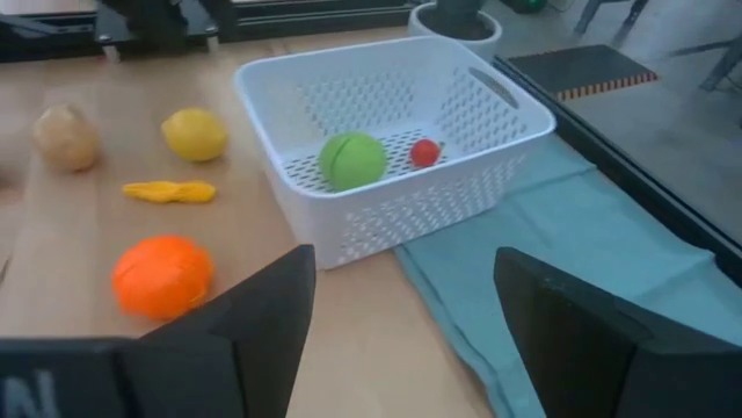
To stack the green ball on top of the lemon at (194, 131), which way across the picture must the green ball be moved, right or left? left
If someone meant to list the lemon and the green ball from right to left but mistakenly went left to right, which would they name first, the green ball or the lemon? the lemon
If a waterline drawn on the image rose steadily from its bottom edge, which of the green ball or the orange at (164, 271) would it reach first? the orange
